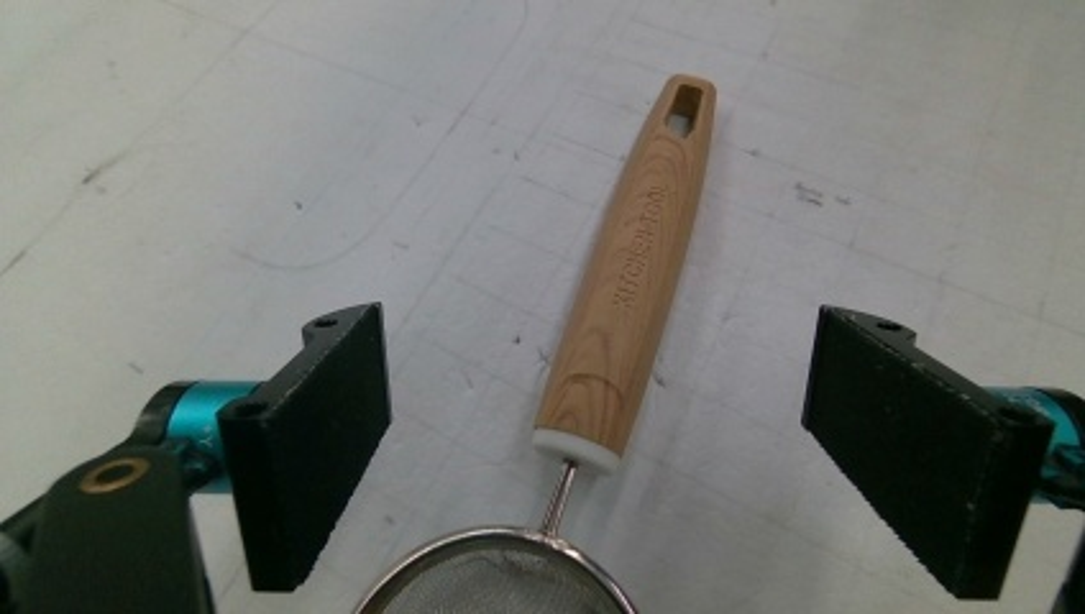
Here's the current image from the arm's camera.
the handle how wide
23 millimeters
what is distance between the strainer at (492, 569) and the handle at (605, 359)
55 millimeters
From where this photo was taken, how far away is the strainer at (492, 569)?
129 millimeters
